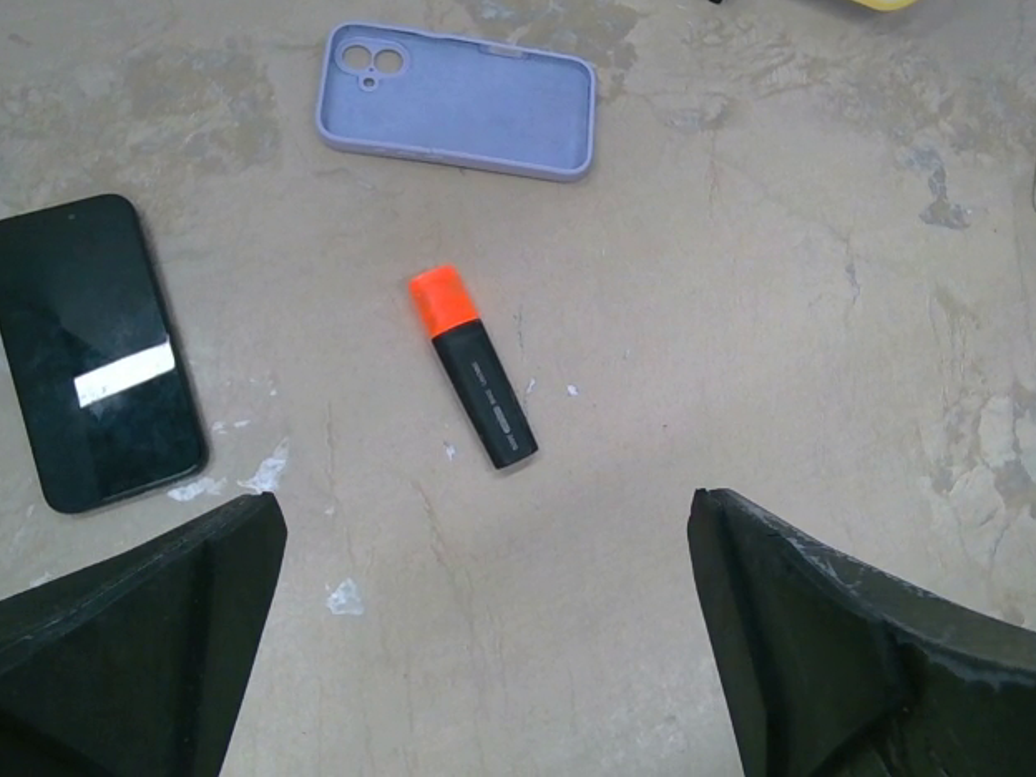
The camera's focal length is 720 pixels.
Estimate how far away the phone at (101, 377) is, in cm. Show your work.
Physical size ≈ 14.5 cm
Edges: (55, 208), (133, 495)
Size in pixels = √((133 − 55)² + (495 − 208)²) = 297 px
Distance from the camera = focal length × physical size / size in pixels = 720 × 14.5 / 297 = 35.2 cm
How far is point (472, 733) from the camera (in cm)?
32.7
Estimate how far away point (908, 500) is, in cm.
39.1
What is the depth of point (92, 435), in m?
0.32
